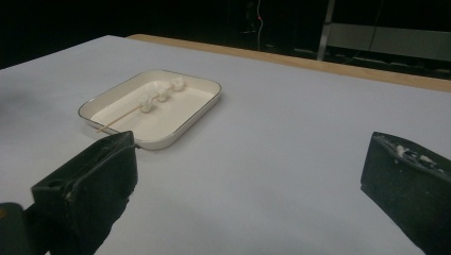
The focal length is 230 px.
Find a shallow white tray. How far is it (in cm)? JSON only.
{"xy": [159, 125], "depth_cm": 28.4}
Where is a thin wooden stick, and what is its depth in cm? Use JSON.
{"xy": [105, 126], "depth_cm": 26.8}
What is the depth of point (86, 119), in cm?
27.8
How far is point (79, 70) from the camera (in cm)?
44.0
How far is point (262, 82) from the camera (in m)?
0.368
